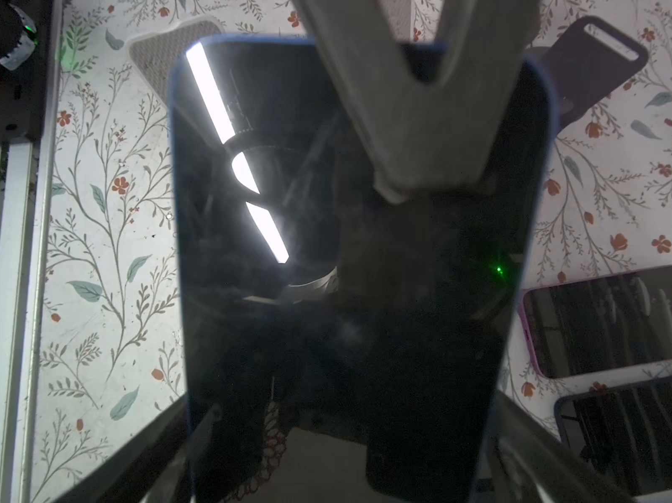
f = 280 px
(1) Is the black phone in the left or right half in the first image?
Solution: Right
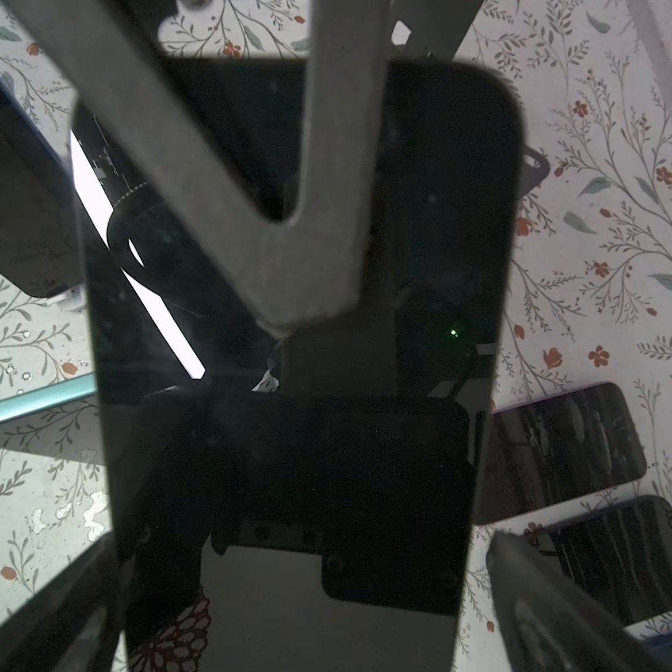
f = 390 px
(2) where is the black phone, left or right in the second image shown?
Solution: Right
